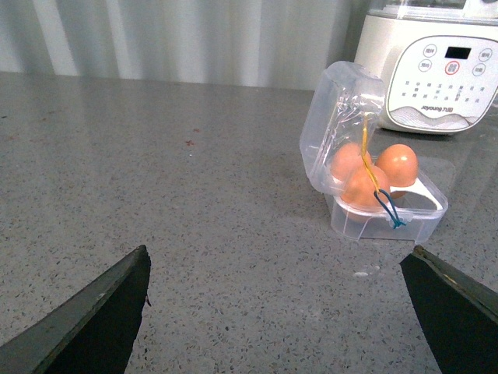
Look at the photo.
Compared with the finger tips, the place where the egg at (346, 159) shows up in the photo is higher.
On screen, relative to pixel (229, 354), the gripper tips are higher.
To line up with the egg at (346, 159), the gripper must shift right.
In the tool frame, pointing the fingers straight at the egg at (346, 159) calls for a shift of 69 mm right and 31 mm down.
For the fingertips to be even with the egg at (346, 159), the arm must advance 147 mm.
